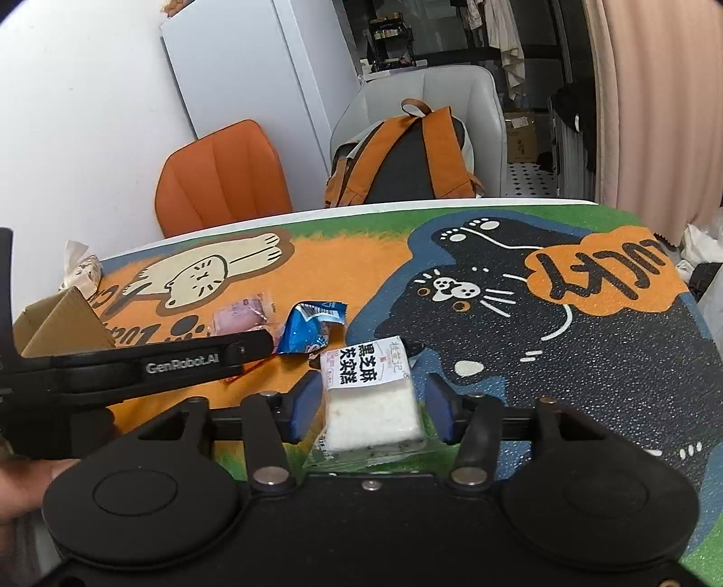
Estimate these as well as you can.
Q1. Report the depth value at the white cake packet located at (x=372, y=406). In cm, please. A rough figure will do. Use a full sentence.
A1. Seen from the camera, the white cake packet located at (x=372, y=406) lies at a depth of 12cm.

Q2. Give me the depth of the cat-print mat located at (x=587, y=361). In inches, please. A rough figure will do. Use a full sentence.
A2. Looking through the camera, the cat-print mat located at (x=587, y=361) is about 7in away.

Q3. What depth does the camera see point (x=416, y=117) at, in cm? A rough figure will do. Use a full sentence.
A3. Looking through the camera, point (x=416, y=117) is about 67cm away.

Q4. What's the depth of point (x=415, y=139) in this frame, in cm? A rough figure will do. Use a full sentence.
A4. The distance from the camera to point (x=415, y=139) is 64cm.

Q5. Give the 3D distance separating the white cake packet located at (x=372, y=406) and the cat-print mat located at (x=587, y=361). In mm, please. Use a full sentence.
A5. Going straight from the white cake packet located at (x=372, y=406) to the cat-print mat located at (x=587, y=361) covers 138mm.

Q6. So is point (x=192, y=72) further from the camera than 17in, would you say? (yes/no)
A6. Yes.

